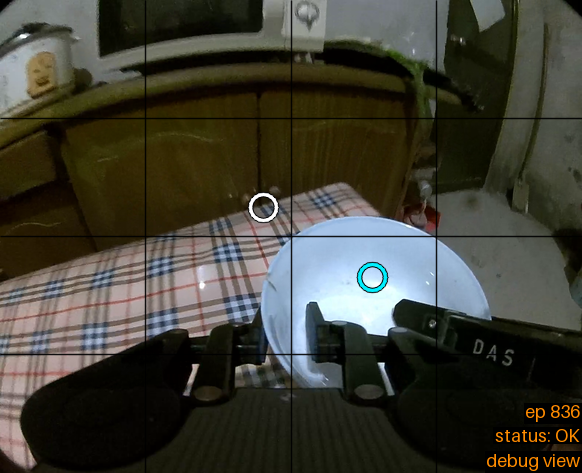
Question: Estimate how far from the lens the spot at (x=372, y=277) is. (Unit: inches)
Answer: Approximately 7.4 inches.

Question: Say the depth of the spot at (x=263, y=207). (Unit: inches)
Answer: 20.4 inches, roughly.

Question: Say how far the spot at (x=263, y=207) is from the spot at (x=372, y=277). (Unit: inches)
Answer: Straight line: 14.1 inches.

